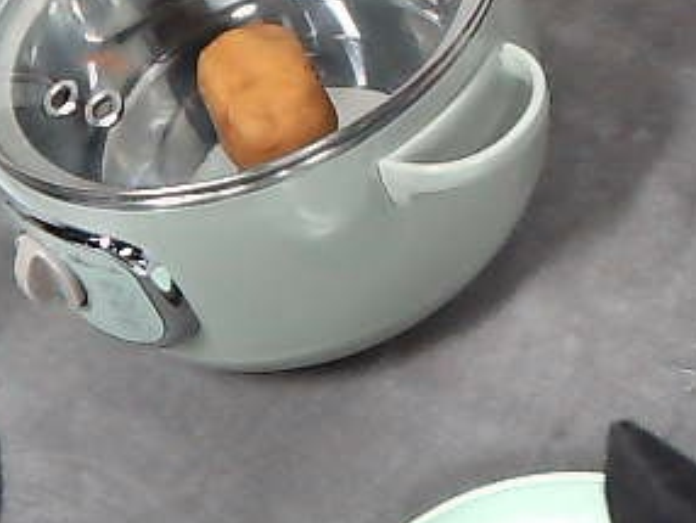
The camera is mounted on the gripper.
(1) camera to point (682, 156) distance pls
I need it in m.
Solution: 0.512 meters.
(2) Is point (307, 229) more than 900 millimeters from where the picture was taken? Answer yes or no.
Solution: No.
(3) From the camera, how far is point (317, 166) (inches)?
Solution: 15.0 inches.
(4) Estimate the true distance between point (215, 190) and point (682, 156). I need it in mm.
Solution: 239 millimeters.
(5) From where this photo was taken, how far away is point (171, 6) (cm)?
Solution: 52.3 centimeters.
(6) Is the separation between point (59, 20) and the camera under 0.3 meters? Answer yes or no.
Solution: No.
